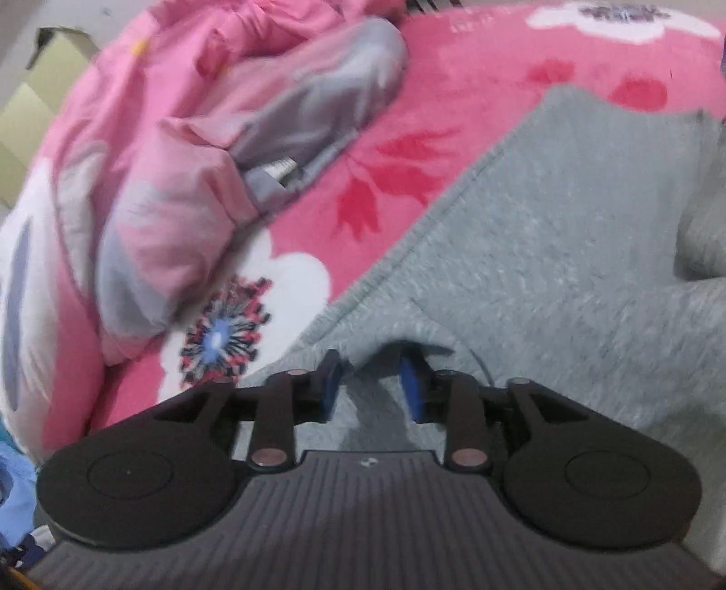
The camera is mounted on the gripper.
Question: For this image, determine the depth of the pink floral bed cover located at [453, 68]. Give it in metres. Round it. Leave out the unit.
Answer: 0.34

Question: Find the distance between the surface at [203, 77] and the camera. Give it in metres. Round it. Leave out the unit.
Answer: 0.35

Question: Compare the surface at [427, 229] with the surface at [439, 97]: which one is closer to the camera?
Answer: surface at [427, 229]

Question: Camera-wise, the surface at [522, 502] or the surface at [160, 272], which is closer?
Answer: surface at [522, 502]

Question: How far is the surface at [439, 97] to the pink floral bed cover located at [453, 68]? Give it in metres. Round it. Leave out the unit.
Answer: 0.07

